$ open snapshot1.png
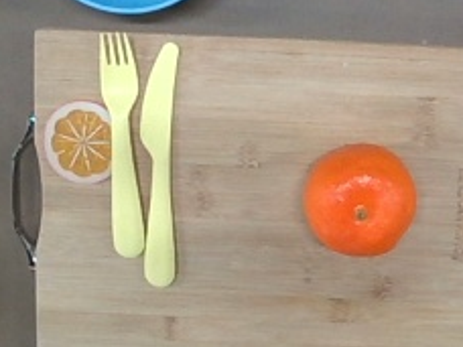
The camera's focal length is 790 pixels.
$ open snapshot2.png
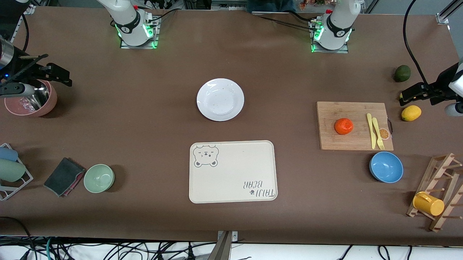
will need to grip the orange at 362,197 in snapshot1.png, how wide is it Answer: Around 7.3 centimeters, I'd say.
